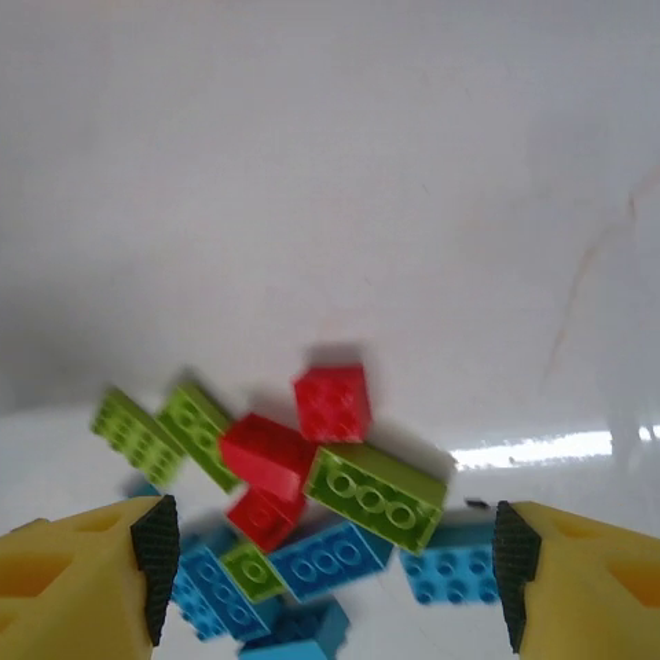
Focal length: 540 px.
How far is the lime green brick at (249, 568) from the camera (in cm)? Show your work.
Actual span ≈ 3.5 cm
Endpoints: (234, 548), (270, 595)
Apparent span = √((270 - 234)² + (595 - 548)²) = 59 px
Depth = focal length × actual span / apparent span = 540 × 3.5 / 59 = 32.0 cm
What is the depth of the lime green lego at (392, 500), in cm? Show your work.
Actual span ≈ 6.5 cm
Endpoints: (315, 461), (438, 523)
Apparent span = √((438 - 315)² + (523 - 461)²) = 138 px
Depth = focal length × actual span / apparent span = 540 × 6.5 / 138 = 25.4 cm
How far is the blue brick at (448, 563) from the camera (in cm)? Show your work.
Actual span ≈ 3.6 cm
Endpoints: (446, 525), (451, 602)
Apparent span = √((451 - 446)² + (602 - 525)²) = 77 px
Depth = focal length × actual span / apparent span = 540 × 3.6 / 77 = 25.2 cm
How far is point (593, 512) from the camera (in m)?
0.24
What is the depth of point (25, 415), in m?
0.38
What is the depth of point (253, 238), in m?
0.27
